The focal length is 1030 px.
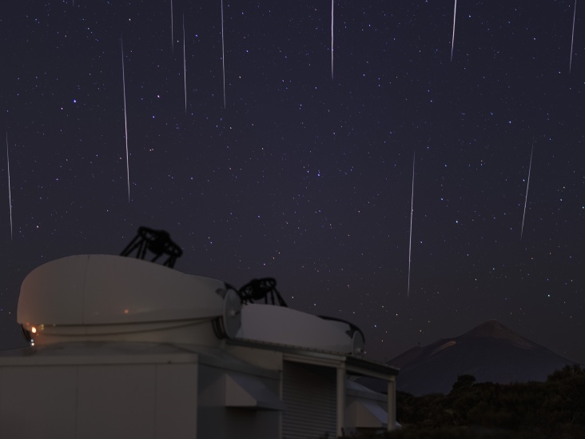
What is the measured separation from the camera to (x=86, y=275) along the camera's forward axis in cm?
2109

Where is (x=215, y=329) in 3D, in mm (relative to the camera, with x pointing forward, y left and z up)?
(21835, 1627, -2327)

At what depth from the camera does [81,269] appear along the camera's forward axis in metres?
21.2

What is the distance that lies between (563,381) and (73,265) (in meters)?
13.8

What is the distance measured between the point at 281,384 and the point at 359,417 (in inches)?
229

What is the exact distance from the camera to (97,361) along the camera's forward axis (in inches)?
781

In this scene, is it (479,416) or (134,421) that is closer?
(134,421)

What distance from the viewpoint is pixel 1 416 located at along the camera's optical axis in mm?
20305

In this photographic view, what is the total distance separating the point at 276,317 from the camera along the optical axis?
26.1m

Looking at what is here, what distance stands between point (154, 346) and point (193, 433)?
7.37 ft

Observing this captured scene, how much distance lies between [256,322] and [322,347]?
1.86 metres

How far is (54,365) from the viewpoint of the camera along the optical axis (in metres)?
20.1

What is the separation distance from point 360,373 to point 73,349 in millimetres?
7062

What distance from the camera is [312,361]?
75.0 feet

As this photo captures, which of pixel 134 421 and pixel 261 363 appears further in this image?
pixel 261 363

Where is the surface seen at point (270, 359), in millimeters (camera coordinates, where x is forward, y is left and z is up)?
(23409, 497, -3164)

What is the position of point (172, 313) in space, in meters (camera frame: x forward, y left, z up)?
(21.10, 2.45, -1.91)

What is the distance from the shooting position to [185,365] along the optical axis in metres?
19.3

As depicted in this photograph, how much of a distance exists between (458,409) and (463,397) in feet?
1.33

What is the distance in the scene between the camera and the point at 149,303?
2104 cm

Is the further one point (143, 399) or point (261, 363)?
point (261, 363)
